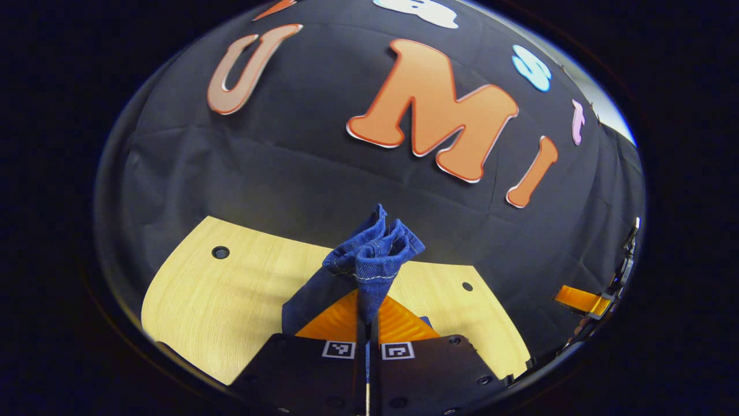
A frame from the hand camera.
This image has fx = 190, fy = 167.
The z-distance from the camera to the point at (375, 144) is 15.4 inches.
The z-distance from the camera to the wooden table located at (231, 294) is 12.7 inches.
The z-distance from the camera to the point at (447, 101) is 12.3 inches.
